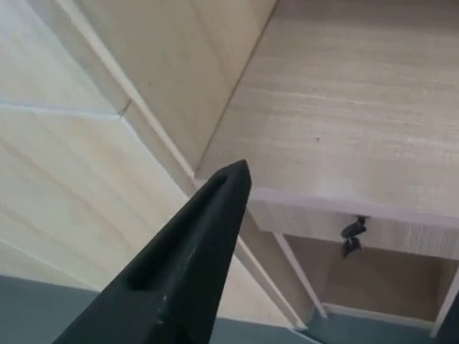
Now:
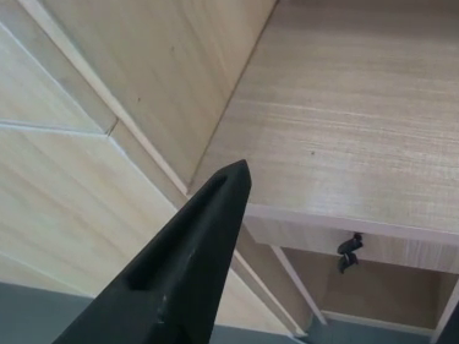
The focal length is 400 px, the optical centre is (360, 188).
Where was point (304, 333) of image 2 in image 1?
[304, 326]
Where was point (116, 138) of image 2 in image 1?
[129, 120]
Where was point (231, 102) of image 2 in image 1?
[237, 90]
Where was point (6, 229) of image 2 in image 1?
[14, 217]
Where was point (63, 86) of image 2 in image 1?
[79, 66]
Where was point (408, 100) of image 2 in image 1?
[410, 89]
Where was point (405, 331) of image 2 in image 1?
[406, 324]
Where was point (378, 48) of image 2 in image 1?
[381, 39]
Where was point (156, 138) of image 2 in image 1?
[166, 122]
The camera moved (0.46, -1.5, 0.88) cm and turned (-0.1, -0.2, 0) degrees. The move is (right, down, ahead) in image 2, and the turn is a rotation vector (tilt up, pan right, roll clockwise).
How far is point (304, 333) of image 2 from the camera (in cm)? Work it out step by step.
Same point in image 1: (304, 326)
Lens distortion: small
Corrected for the turn = (304, 326) rotated by (0.1, 0.2, 0) degrees = (305, 325)
Shift in y = 325 - 333 = -8 px, too small to triangulate
Depth by eye ~ 87.5 cm
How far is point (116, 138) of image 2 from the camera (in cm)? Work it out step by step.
Same point in image 1: (129, 120)
Lens distortion: small
Corrected for the turn = (129, 120) rotated by (0.1, 0.2, 0) degrees = (131, 119)
Shift in y = 119 - 138 = -19 px
Pixels from centre = 119 - 188 = -69 px
Depth = (focal length * move down - pixels from centre * move ahead) / shift = (400 * (-1.5) - (-69) * 0.88) / (-19) = (-600 - (-60.72)) / (-19) = -539.28 / (-19) = 28.4 cm
